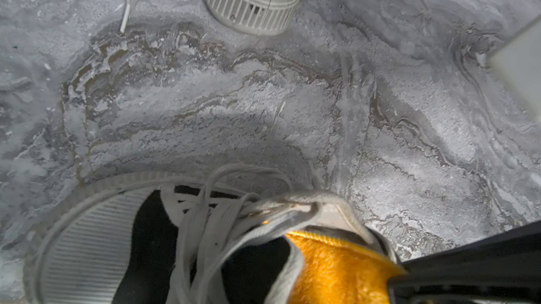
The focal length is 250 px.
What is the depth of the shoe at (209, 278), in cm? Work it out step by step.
True span ~ 21.2 cm
Endpoints: (25, 292), (397, 265)
Span in pixels = sqrt((397 - 25)**2 + (292 - 265)**2) = 373 px
Distance from the camera = focal length * true span / span in pixels = 250 * 21.2 / 373 = 14.2 cm
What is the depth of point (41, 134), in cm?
15.8
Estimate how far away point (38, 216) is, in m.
0.155
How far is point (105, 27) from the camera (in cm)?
17.5
